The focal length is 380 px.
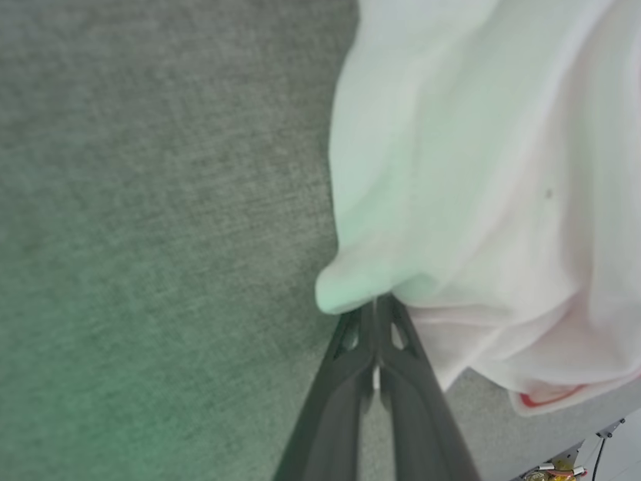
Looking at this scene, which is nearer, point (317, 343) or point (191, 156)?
point (191, 156)

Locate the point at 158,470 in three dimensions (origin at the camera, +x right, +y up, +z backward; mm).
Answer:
(-36, -51, -88)

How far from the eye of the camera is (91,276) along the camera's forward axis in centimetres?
6.9

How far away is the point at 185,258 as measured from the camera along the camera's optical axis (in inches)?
2.77

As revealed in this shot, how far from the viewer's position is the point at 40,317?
0.070m

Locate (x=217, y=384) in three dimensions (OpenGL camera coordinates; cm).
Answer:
(-2.1, -3.0, -8.2)

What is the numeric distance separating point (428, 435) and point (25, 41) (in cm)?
8.2

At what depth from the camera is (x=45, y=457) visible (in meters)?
0.081

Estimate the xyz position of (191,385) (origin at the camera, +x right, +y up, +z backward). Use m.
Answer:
(-0.026, -0.030, -0.081)

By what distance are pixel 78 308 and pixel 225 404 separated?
3.5 cm

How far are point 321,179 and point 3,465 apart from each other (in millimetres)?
83

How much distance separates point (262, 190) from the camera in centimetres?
6.8

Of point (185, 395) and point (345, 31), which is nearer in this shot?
point (345, 31)

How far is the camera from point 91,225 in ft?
0.215

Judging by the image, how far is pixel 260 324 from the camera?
79mm

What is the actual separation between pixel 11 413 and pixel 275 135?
2.77 inches

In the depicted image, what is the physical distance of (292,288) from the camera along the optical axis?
0.077 metres

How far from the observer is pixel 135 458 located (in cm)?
8.5

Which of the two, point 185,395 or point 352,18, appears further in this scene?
point 185,395

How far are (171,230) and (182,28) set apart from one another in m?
0.031
